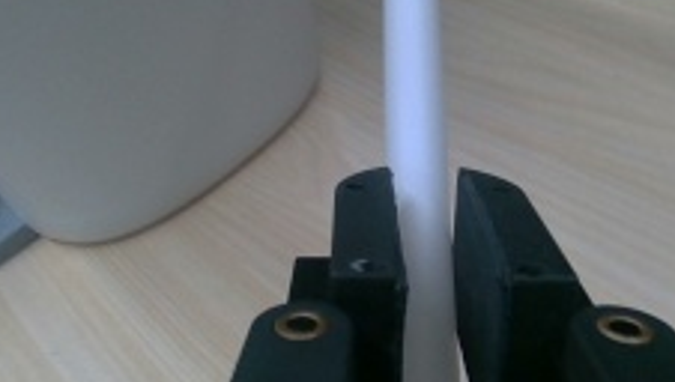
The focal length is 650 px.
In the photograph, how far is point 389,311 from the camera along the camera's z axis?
75 millimetres

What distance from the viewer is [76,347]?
26.2 centimetres

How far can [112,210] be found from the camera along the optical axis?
0.924 ft

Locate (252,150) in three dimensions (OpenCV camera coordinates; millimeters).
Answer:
(-41, -20, 316)

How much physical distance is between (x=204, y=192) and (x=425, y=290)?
225mm

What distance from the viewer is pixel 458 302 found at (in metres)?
0.094

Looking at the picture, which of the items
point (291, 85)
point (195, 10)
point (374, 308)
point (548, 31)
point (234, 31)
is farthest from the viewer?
point (548, 31)

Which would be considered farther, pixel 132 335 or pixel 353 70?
pixel 353 70

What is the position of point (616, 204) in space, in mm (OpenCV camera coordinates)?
(118, 6, 269)

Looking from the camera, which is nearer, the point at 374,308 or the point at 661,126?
the point at 374,308

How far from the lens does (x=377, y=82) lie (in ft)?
1.133

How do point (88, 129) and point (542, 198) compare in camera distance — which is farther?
point (542, 198)

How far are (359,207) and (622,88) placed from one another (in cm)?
26.9

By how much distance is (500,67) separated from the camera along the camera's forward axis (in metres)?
0.340

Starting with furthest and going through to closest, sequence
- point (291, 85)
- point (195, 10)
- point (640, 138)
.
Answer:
point (291, 85), point (640, 138), point (195, 10)

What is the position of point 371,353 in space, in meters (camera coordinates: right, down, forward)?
(0.004, 0.019, 0.076)

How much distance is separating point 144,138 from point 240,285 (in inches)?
2.83

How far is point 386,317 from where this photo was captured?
75mm

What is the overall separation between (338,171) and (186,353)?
10.7cm

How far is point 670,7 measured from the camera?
0.353m

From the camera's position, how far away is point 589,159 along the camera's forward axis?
0.288m

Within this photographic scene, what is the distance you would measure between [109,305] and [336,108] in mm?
144

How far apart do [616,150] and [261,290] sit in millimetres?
169
